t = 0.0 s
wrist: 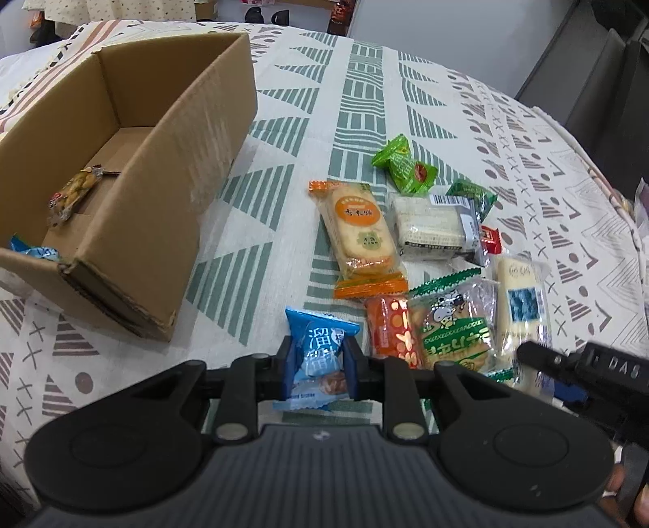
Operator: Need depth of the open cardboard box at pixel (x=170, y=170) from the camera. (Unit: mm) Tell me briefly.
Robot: Approximately 114 mm.
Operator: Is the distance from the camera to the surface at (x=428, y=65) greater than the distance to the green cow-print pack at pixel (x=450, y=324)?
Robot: yep
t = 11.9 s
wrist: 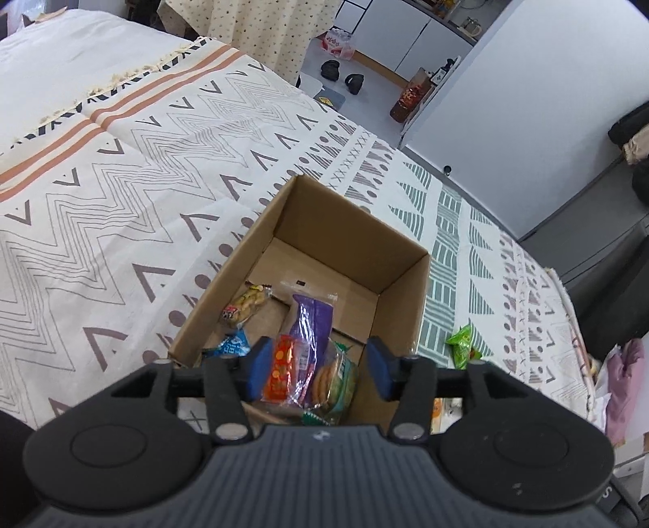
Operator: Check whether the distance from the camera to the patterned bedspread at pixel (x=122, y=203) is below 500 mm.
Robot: yep
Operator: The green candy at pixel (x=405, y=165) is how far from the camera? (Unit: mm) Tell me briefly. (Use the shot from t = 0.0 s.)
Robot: Close to 236 mm.
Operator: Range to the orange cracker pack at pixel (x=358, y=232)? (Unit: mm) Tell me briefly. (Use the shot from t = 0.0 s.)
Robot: Around 185 mm.
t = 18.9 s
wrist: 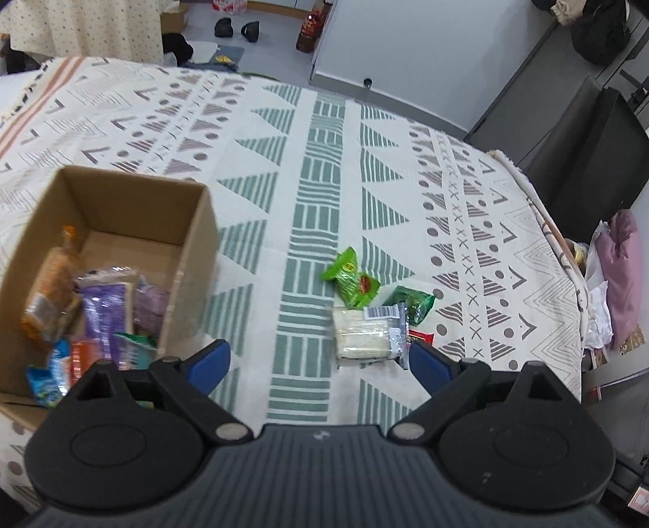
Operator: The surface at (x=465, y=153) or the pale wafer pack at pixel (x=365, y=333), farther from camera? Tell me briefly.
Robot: The surface at (x=465, y=153), I'd say.
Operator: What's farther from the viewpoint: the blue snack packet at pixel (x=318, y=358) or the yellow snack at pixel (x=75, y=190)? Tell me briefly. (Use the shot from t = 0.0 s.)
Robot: I'd go with the yellow snack.
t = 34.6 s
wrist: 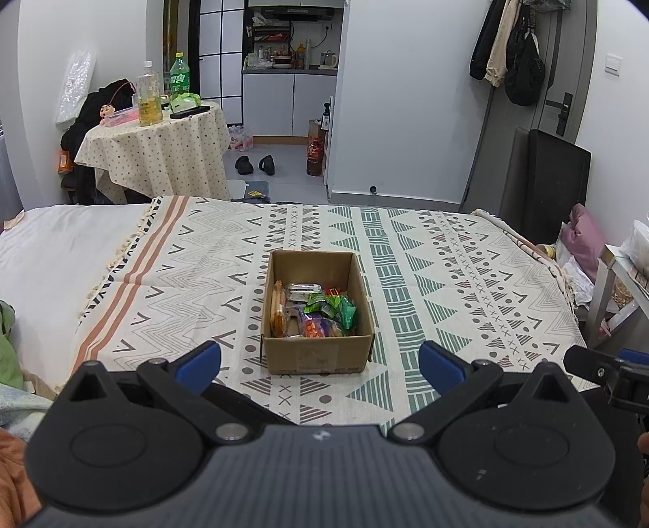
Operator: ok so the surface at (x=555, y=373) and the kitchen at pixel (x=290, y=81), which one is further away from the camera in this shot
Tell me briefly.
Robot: That's the kitchen at pixel (x=290, y=81).
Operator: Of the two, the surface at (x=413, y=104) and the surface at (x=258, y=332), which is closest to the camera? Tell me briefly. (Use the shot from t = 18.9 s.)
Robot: The surface at (x=258, y=332) is closer.
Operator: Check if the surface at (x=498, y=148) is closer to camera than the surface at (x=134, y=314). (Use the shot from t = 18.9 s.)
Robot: nope
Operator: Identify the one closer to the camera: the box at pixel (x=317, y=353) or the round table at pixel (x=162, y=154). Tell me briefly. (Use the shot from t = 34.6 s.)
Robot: I'd say the box.
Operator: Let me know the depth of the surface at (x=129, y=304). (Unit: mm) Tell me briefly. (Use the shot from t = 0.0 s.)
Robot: 99 mm.
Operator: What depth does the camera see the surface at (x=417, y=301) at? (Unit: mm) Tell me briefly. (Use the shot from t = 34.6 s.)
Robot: Depth: 584 mm.
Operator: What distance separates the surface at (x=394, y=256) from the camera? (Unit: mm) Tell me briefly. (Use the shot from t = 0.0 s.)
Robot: Around 178 mm.
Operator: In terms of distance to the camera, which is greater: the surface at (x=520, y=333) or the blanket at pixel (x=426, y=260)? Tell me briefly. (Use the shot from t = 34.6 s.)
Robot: The blanket at pixel (x=426, y=260) is further.
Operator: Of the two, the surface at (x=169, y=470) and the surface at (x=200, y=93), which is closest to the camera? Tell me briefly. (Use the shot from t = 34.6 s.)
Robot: The closer one is the surface at (x=169, y=470).
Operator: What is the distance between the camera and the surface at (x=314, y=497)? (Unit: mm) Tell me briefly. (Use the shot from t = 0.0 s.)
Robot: I'd say 42 mm.
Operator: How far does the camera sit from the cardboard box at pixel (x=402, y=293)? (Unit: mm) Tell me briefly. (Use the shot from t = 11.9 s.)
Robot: The cardboard box at pixel (x=402, y=293) sits about 282 mm away.
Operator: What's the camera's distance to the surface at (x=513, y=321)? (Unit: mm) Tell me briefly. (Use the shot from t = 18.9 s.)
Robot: Its depth is about 353 mm.
